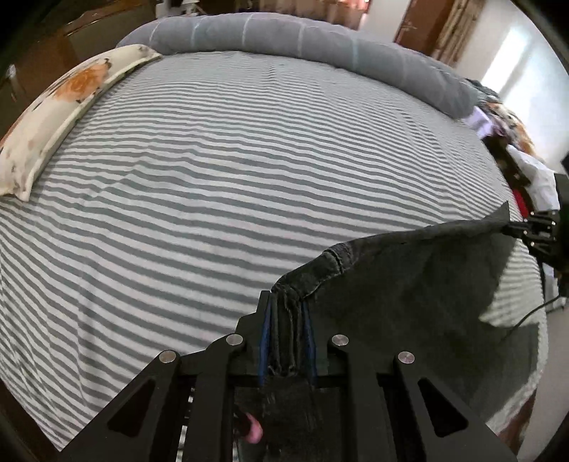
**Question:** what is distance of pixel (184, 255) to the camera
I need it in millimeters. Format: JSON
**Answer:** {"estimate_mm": 210}

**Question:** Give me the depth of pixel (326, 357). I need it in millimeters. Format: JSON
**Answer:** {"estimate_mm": 70}

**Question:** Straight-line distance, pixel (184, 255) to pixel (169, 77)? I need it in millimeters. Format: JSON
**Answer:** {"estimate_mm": 499}

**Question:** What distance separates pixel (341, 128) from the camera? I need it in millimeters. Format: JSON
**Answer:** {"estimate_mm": 362}

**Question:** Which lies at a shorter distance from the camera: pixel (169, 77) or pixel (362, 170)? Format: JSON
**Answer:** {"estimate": "pixel (362, 170)"}

